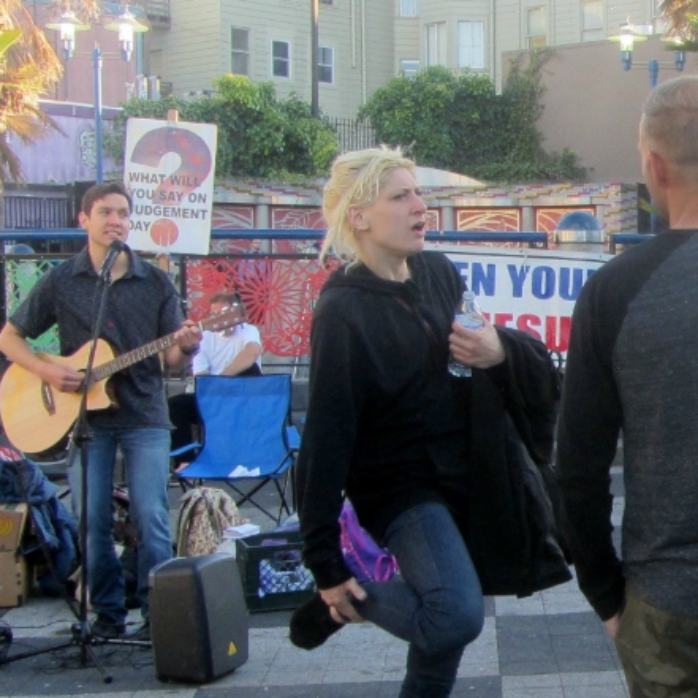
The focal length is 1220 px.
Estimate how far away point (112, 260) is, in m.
5.18
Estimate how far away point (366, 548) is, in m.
3.31
